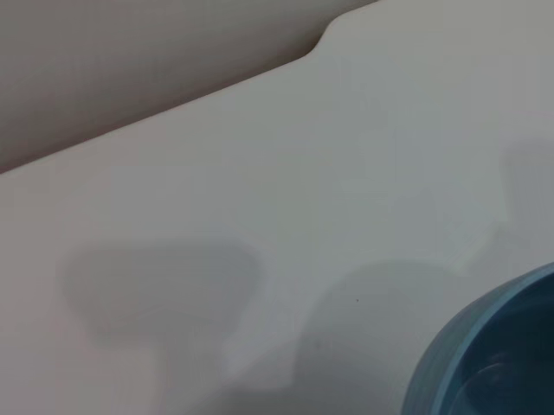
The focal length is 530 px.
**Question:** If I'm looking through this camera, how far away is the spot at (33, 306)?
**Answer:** The spot at (33, 306) sits about 27.8 cm away.

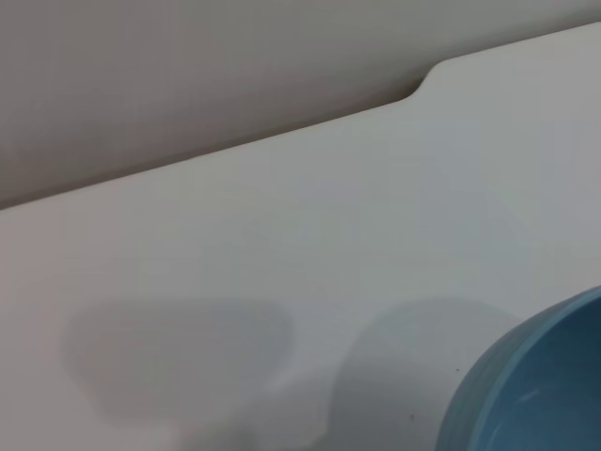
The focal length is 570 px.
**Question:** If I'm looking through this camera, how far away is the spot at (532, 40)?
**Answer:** The spot at (532, 40) sits about 47.8 cm away.

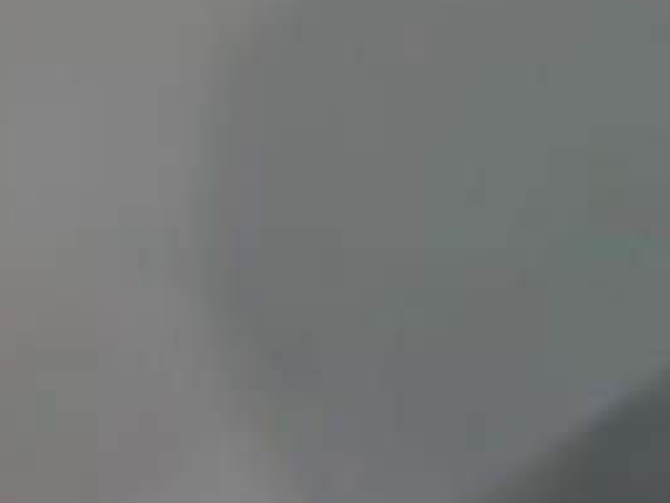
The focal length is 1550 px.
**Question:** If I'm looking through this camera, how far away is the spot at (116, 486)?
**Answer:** The spot at (116, 486) sits about 24.6 cm away.

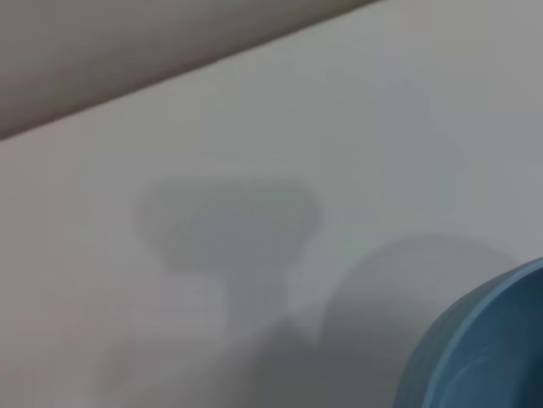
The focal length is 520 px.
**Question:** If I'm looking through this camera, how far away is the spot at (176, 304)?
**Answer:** The spot at (176, 304) sits about 27.7 cm away.

